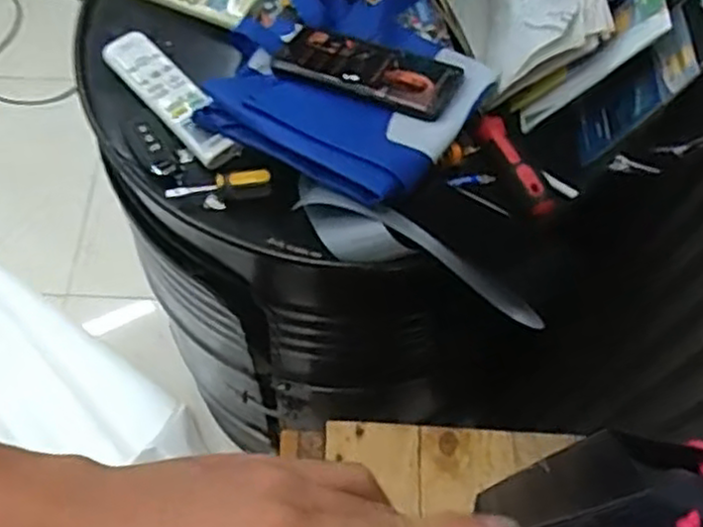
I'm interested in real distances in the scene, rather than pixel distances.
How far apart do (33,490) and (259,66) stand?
49.9 centimetres

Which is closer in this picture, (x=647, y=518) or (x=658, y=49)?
(x=647, y=518)

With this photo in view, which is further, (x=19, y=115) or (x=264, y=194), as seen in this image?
(x=19, y=115)

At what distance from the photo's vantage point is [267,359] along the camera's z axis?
872mm

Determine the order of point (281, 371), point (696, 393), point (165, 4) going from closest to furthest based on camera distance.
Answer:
point (696, 393)
point (165, 4)
point (281, 371)

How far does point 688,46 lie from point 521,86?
5.53 inches

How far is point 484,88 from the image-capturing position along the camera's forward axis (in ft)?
2.149

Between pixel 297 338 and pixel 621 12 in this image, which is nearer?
pixel 621 12

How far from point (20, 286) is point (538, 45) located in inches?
55.17

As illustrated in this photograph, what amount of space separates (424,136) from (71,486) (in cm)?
42.2

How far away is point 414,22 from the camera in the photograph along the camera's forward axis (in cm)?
72.9

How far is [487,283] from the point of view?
616 millimetres

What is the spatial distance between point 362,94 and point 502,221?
167 mm

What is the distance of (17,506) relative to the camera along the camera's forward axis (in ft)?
0.916

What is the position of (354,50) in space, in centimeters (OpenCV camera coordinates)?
(0.2, -20.2, 68.2)

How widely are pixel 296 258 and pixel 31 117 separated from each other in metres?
1.496

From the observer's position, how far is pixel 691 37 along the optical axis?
1.937 feet

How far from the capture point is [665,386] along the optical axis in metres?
0.704

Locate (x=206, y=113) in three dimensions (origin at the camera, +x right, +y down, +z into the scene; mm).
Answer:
(-132, -137, 653)

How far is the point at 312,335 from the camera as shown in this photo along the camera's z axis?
0.775 metres

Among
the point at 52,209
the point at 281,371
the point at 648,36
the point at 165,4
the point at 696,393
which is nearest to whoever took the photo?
the point at 648,36

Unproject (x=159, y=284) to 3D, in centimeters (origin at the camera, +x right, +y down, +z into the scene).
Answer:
(-21.1, 2.3, 78.7)

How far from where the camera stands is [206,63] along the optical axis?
2.491ft
